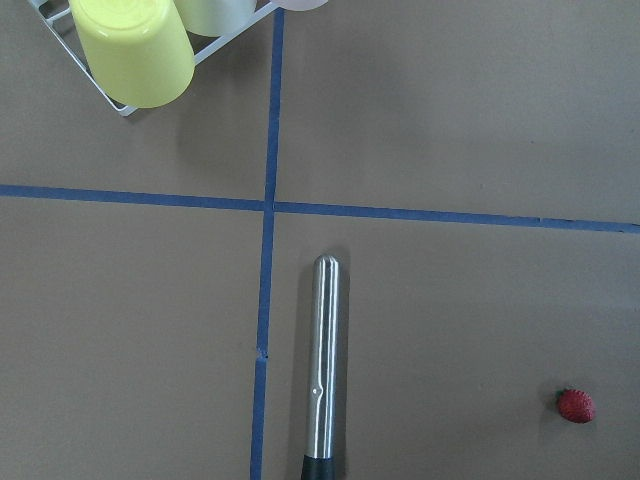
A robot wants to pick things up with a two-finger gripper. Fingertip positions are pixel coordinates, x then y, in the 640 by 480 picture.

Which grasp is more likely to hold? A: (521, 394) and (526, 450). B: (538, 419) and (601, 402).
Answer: B

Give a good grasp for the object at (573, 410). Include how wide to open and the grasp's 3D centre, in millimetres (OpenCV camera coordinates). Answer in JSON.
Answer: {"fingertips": [[561, 429], [576, 378]], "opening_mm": 50, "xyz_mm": [235, 152, 438]}

